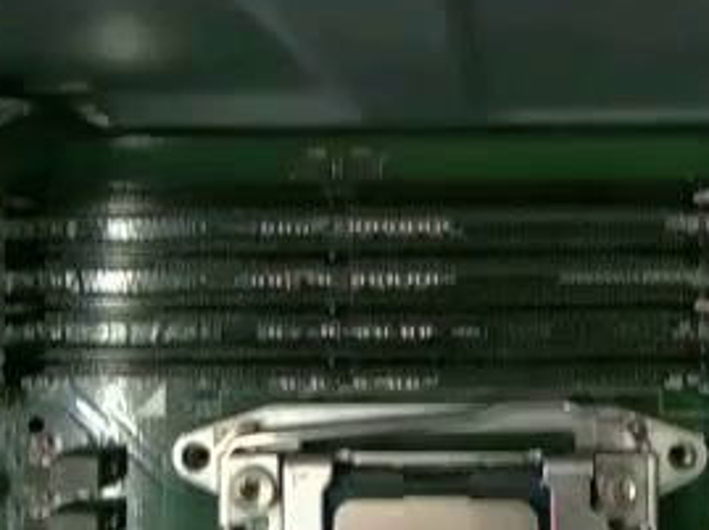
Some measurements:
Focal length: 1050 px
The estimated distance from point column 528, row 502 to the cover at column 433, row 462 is 2 cm.
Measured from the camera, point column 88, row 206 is 21 cm away.
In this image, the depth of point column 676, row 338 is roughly 19 cm.
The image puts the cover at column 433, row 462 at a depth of 20 cm.
